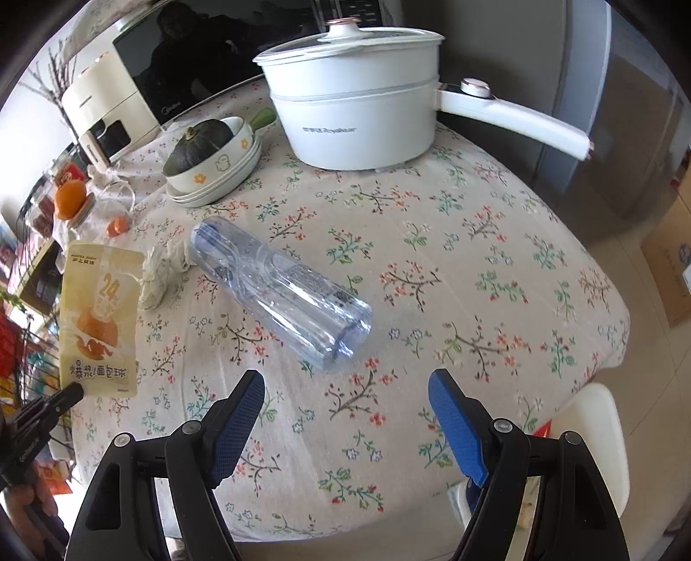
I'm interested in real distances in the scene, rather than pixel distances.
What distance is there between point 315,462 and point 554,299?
0.261 meters

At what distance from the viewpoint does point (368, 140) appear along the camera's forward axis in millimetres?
263

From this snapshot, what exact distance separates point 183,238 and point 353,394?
0.325 metres

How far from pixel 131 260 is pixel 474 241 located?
356 millimetres

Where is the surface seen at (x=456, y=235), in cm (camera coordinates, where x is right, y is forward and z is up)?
(11.3, 25.3, 7.0)

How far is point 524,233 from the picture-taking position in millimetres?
241

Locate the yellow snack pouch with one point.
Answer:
(100, 319)

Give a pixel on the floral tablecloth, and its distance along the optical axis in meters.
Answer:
(453, 267), 0.237 meters

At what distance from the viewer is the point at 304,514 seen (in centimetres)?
16.0

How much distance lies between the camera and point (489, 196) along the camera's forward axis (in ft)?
0.888

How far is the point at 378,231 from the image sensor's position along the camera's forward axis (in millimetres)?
271

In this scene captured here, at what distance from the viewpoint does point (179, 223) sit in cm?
35.0

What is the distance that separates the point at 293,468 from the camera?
0.594ft

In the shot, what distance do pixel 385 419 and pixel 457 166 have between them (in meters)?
0.319

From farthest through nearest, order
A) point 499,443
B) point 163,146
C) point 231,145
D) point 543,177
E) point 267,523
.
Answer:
point 163,146
point 543,177
point 231,145
point 267,523
point 499,443

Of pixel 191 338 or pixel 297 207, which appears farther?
pixel 297 207

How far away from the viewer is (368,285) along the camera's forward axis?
0.244 meters

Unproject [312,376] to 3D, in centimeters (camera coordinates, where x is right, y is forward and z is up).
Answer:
(-2.9, 21.4, -6.1)

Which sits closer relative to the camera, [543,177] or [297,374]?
[297,374]
